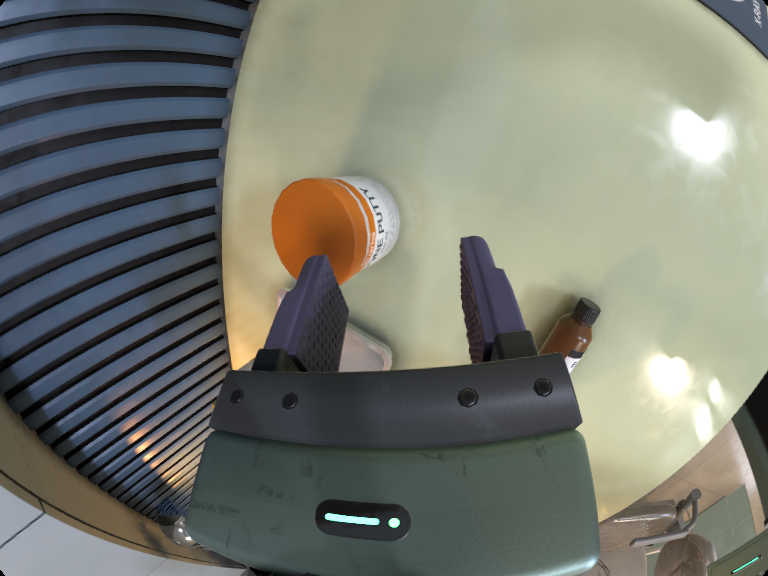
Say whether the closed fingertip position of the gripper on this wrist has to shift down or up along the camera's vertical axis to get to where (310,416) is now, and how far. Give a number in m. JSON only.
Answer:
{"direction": "down", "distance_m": 0.035}

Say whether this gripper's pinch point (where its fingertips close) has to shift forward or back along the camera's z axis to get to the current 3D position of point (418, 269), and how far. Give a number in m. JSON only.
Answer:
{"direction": "forward", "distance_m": 0.115}

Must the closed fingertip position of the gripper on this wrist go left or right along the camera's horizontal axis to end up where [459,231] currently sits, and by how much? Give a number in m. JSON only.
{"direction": "right", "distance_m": 0.052}

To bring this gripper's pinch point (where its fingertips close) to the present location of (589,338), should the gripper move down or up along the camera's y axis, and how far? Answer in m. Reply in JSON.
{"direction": "down", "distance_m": 0.041}

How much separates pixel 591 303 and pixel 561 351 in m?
0.042

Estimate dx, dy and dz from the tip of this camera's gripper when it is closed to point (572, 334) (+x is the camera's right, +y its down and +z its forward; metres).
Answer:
(0.127, 0.038, 0.040)

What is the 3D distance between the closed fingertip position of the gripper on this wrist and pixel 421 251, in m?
0.113

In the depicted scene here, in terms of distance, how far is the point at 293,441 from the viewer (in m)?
0.058

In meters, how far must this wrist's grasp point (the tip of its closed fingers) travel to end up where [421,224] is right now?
0.112

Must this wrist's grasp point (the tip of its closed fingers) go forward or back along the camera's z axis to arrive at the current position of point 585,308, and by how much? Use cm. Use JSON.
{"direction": "forward", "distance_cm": 3.5}

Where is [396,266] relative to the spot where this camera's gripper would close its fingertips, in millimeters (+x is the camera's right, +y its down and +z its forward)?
(5, -15, 124)

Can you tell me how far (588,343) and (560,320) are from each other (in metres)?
0.028

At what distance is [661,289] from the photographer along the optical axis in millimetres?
147

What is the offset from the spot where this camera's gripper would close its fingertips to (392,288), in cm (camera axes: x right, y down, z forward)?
(0.1, 0.5, 13.5)

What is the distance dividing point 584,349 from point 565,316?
1.15 inches

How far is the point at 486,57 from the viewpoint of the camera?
152 mm

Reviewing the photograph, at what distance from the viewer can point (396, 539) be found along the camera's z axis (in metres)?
0.038

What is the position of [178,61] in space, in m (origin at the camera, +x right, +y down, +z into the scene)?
(-0.231, -0.255, 0.190)

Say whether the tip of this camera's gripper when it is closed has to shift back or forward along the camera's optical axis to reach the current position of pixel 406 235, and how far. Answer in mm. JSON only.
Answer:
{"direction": "forward", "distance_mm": 108}

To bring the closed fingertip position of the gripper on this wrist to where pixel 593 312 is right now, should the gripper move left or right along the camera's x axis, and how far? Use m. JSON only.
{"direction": "right", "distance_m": 0.139}
